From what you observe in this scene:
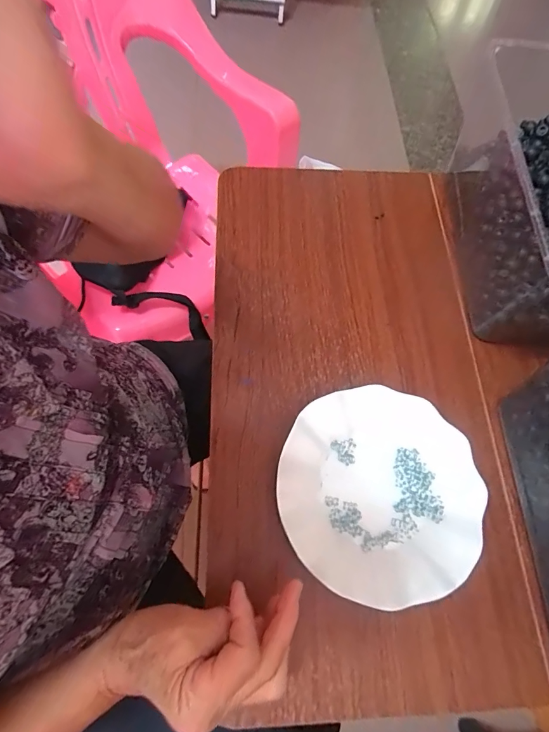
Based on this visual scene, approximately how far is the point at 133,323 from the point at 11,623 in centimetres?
48.8

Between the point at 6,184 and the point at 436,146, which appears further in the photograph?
the point at 436,146

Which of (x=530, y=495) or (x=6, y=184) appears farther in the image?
(x=530, y=495)

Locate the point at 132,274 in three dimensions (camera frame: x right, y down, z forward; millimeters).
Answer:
(-236, -151, 625)

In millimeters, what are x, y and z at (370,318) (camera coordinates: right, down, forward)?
(110, -54, 434)

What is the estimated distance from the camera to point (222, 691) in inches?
8.72

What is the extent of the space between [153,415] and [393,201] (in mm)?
401

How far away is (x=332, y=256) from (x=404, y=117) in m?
1.252

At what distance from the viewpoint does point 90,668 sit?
0.798 ft

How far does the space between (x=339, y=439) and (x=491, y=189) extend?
12.73 inches

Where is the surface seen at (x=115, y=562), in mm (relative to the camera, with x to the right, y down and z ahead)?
(-137, 170, 326)

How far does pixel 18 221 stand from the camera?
0.238 m

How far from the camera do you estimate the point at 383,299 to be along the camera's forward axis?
443mm

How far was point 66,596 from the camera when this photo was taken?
0.297 metres

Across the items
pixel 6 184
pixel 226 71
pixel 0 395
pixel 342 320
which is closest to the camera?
pixel 6 184

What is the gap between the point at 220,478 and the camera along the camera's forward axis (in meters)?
0.358

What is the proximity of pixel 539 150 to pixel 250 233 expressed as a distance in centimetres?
34.9

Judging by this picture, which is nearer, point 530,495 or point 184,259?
point 530,495

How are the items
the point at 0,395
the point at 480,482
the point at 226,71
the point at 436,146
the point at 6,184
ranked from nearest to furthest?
the point at 6,184, the point at 0,395, the point at 480,482, the point at 226,71, the point at 436,146

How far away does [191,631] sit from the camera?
234mm

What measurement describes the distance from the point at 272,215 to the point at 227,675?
0.446 meters

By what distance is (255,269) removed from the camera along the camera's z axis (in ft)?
1.454

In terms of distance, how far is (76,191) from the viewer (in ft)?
0.503
